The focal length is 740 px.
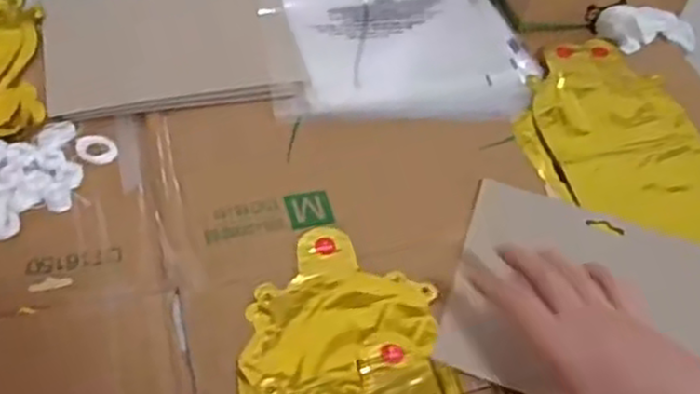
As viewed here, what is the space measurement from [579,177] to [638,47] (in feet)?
0.58

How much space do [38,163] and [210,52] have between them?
27.3 centimetres

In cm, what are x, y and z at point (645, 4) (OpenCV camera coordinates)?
(29.3, -19.2, 73.5)

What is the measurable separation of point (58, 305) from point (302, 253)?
17.0 cm

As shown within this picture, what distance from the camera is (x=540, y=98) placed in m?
0.66

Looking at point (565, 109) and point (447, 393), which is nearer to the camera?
point (447, 393)

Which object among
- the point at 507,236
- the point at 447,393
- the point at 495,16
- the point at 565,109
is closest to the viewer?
the point at 447,393

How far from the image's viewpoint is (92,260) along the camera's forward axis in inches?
20.56

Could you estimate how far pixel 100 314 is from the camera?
1.632ft

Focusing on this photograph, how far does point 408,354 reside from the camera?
0.50 m

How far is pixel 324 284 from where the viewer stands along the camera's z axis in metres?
0.52

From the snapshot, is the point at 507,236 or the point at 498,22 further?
the point at 498,22

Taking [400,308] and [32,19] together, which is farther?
[32,19]

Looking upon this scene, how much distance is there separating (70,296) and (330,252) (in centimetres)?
18.1

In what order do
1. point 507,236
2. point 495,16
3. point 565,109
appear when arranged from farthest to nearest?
point 495,16 > point 565,109 > point 507,236

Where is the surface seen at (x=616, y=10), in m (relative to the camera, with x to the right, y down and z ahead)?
(0.258, -0.180, 0.716)

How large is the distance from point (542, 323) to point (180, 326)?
232 millimetres

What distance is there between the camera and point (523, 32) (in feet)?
2.35

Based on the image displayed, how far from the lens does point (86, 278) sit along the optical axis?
51.3cm

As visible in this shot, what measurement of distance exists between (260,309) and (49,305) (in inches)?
5.53

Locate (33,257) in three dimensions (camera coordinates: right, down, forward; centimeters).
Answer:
(-22.0, 4.2, 51.7)

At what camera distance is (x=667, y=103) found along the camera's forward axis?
0.67 metres

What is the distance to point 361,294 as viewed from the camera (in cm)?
52.0
